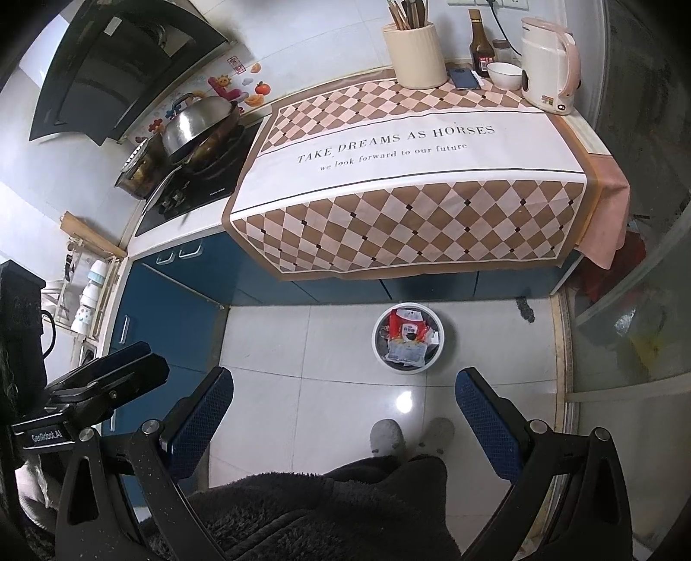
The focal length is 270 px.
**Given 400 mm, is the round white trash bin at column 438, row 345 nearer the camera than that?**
No.

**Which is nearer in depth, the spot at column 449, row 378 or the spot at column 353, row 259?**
Looks like the spot at column 353, row 259.

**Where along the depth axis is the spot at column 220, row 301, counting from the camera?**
The depth is 1443 mm.

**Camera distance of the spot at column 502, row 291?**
It's about 918 mm away.

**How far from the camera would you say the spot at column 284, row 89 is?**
Somewhere near 748 mm.

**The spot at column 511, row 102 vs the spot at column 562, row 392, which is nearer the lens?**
Closer: the spot at column 511, row 102

